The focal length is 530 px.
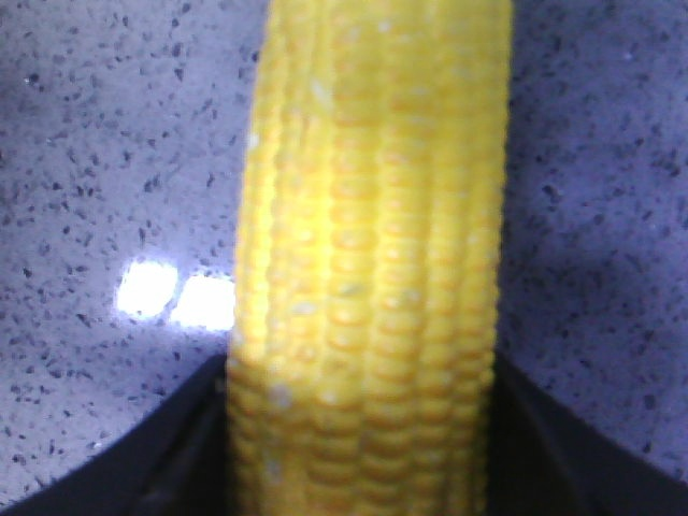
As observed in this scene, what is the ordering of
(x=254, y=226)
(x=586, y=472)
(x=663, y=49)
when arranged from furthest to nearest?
(x=663, y=49) → (x=254, y=226) → (x=586, y=472)

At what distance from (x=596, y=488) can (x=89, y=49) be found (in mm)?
137

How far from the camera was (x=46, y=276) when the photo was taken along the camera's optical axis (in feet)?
0.45

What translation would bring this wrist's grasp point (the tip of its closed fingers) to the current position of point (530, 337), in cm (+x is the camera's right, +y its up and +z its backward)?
(4.3, 1.0, -1.2)

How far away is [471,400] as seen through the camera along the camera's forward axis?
0.09 m

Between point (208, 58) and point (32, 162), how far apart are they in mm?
52

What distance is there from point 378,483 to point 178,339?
7.3 cm

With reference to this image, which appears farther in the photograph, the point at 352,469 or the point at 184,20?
the point at 184,20

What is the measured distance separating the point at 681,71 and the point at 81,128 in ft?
0.47

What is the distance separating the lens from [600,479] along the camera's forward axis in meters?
0.07

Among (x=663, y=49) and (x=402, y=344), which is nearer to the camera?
(x=402, y=344)

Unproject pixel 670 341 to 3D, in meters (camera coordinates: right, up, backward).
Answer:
(0.078, -0.023, -0.127)

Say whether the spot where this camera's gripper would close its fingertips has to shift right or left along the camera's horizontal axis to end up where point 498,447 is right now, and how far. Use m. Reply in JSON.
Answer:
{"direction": "right", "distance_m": 0.019}

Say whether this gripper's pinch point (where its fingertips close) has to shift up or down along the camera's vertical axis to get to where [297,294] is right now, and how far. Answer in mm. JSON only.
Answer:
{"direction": "up", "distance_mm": 25}

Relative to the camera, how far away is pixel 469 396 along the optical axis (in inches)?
3.39

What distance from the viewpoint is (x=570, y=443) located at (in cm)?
7.3

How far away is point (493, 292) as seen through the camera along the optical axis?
90 mm

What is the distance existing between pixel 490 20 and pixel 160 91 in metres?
0.08

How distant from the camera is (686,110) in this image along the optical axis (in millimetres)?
123

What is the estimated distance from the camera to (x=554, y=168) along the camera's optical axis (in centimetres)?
12.6

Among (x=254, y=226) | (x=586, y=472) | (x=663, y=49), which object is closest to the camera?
(x=586, y=472)

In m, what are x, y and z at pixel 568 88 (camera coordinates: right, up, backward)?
(0.053, 0.036, -0.124)

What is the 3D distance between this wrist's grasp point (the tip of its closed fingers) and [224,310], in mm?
40

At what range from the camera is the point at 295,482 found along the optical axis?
8.1cm

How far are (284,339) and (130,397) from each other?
7.6 cm

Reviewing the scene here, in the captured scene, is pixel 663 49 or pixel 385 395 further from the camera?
pixel 663 49

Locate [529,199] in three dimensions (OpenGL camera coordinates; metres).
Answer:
(0.045, 0.011, -0.126)
